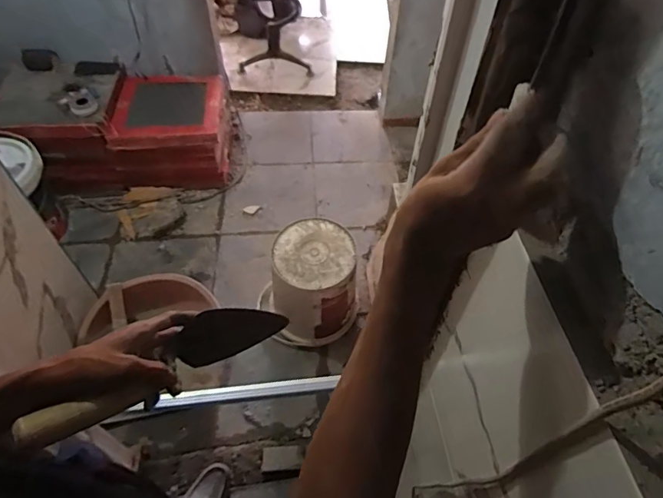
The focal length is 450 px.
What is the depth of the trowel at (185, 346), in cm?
50.0
